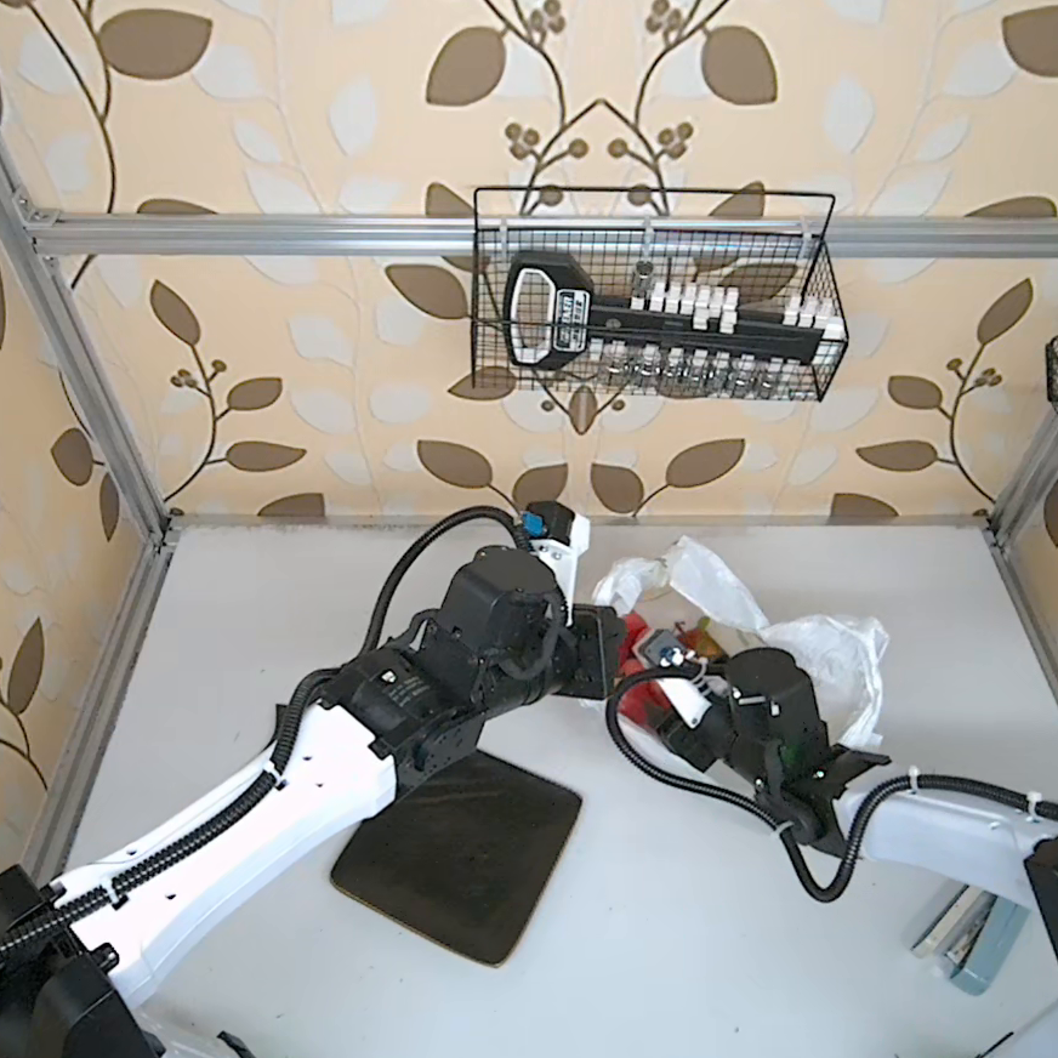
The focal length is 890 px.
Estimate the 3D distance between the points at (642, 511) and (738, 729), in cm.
57.6
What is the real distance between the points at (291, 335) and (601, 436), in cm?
40.1
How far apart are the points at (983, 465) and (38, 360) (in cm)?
118.4
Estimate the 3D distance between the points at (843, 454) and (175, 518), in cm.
92.9
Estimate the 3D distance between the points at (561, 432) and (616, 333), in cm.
29.4
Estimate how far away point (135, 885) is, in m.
0.442
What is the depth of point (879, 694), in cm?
72.6
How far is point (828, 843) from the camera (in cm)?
67.7
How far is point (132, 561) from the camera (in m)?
1.255
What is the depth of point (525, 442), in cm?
116.5
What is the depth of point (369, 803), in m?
0.519
